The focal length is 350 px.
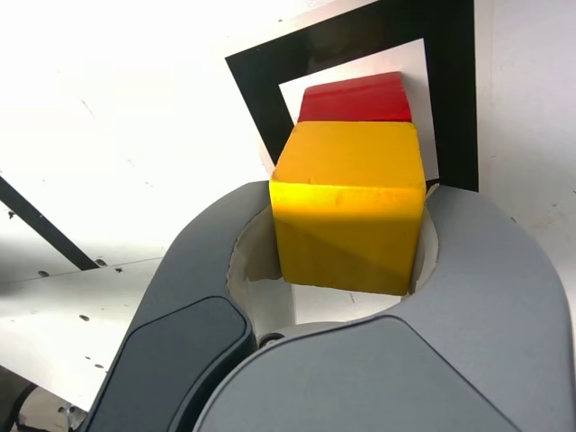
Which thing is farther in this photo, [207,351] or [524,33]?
[524,33]

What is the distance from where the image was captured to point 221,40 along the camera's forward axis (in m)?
0.146

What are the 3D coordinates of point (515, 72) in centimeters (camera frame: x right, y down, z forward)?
(9.2, -5.8, 13.9)

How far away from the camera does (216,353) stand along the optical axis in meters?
0.065

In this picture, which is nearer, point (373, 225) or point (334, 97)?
point (373, 225)

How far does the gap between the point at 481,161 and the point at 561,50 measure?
52mm

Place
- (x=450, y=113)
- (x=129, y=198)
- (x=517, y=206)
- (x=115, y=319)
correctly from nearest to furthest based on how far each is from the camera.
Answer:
(x=450, y=113), (x=517, y=206), (x=129, y=198), (x=115, y=319)

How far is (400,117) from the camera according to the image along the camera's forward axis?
0.114m

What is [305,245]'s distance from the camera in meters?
0.098

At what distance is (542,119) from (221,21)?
0.465 feet

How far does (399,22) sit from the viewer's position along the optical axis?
0.133 metres

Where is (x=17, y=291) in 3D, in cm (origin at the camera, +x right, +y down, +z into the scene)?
(-24.4, 6.8, 31.7)

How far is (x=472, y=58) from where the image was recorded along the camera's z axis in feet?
0.453

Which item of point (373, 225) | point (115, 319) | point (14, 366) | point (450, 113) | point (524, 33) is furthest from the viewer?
point (14, 366)

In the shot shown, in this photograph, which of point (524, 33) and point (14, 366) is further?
point (14, 366)

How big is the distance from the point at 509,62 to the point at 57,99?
0.679 ft

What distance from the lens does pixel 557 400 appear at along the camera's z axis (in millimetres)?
49

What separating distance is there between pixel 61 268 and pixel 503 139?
315 millimetres

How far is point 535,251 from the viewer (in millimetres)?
72

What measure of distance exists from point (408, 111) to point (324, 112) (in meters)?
0.030

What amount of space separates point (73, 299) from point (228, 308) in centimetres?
30.4

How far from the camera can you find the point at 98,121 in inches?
7.12

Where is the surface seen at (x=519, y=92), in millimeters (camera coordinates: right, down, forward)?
(97, -51, 144)
